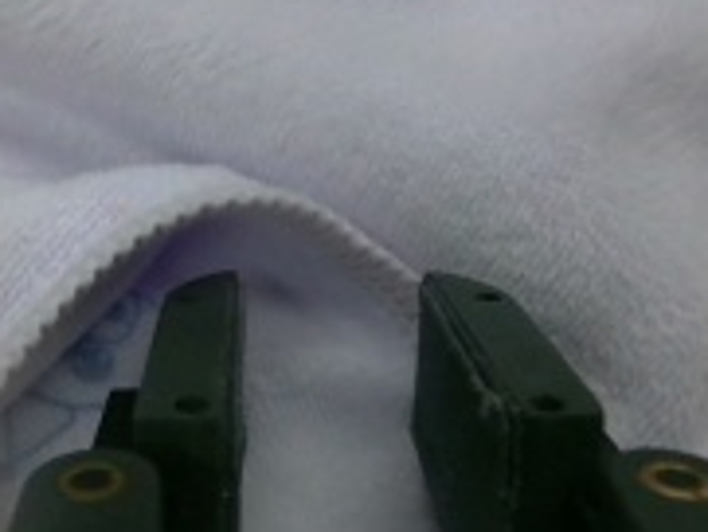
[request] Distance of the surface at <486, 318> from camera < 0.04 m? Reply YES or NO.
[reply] NO
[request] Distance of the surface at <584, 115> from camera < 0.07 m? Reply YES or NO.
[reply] NO
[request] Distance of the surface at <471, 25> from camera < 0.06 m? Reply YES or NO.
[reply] NO
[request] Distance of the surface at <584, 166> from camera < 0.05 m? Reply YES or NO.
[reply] NO
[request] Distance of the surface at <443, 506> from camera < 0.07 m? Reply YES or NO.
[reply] NO
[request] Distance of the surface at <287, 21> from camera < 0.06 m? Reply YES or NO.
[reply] NO
